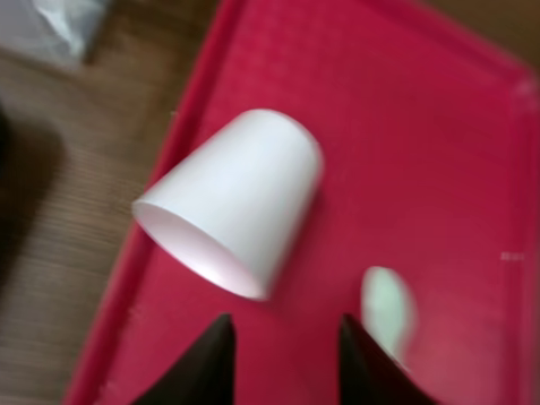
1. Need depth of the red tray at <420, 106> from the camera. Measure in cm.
Estimated at 30.7 cm.
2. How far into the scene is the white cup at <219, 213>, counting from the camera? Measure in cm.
The camera is 15.7 cm from the white cup at <219, 213>.
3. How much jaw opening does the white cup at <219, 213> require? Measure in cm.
About 6.6 cm across.
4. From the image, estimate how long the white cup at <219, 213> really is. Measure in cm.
Maybe 9.6 cm.
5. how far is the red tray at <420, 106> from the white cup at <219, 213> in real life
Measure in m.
About 0.222 m.
